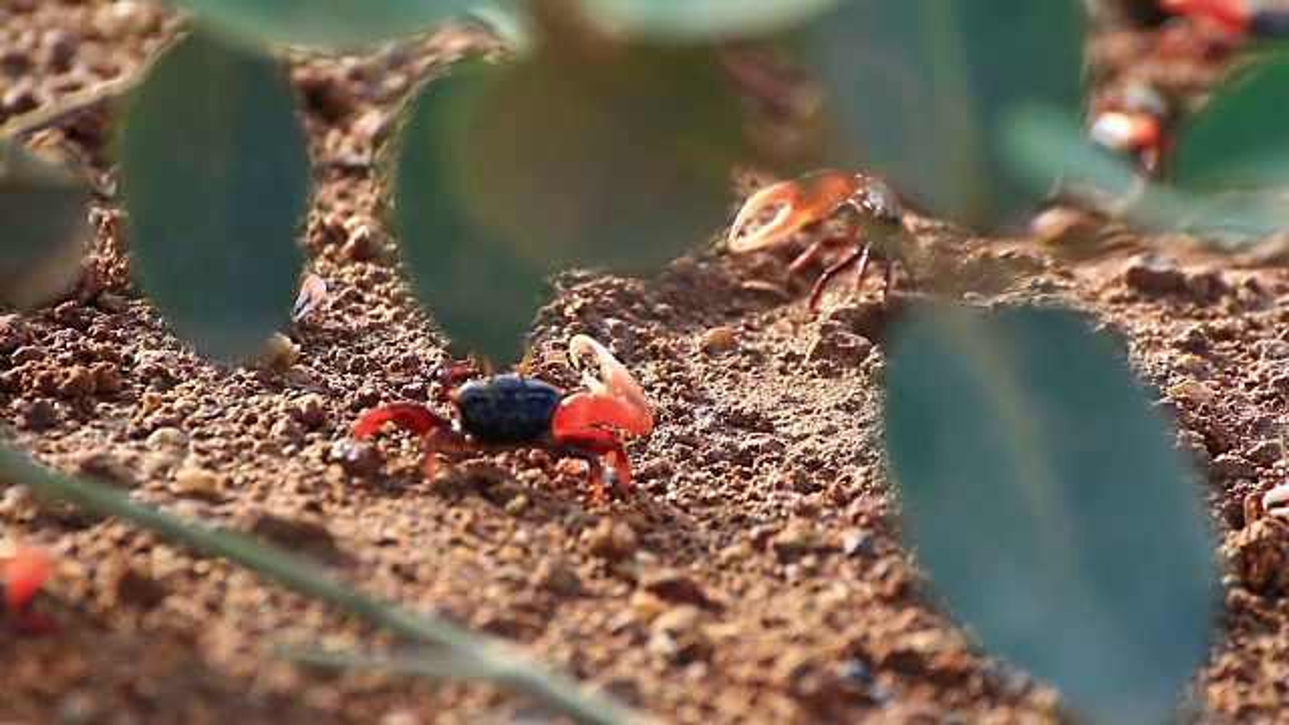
Operator: What distance separates the fiddler crab seen at [532, 415] from the spot at pixel [492, 180], in mm? Tell me briefly.
Robot: Approximately 133 mm.
Operator: Distance of the fiddler crab seen at [532, 415] from the lens, in mm? Tell me briefly.
Robot: It's 420 mm away.
Operator: Is the spot at pixel [699, 552] further back in the scene than the spot at pixel [492, 180]?
Robot: yes
Operator: Let me know the depth of the spot at pixel [397, 363]. Use mm. Tell me briefly.
Robot: I'd say 456 mm.
